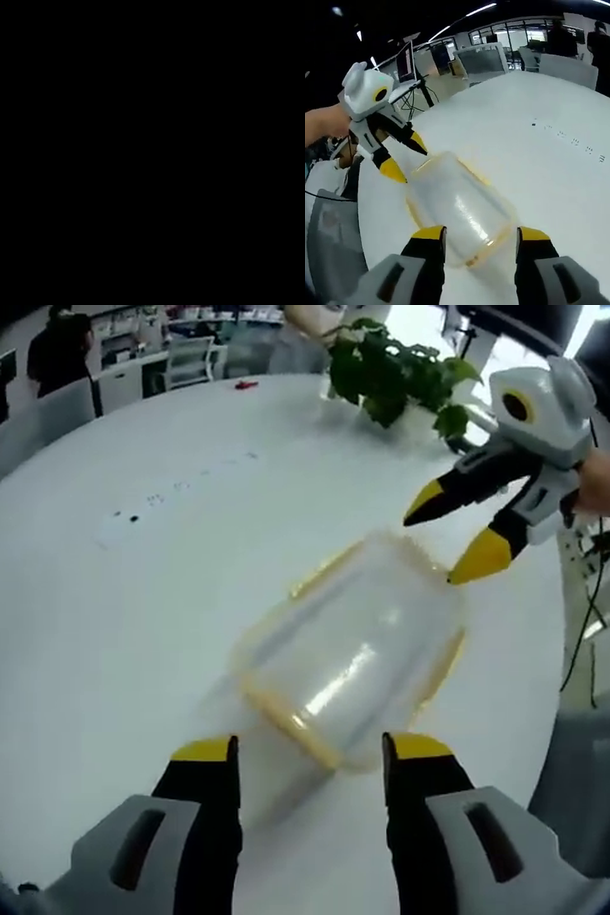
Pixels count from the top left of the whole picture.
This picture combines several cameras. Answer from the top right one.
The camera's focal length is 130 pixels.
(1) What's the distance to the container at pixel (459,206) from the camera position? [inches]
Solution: 9.2
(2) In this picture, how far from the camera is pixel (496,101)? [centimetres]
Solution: 47.0
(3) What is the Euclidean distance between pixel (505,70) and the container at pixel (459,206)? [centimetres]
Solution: 111.1
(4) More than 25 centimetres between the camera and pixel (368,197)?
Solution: Yes.
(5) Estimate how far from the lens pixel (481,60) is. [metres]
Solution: 0.949
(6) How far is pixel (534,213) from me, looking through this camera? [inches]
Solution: 6.8
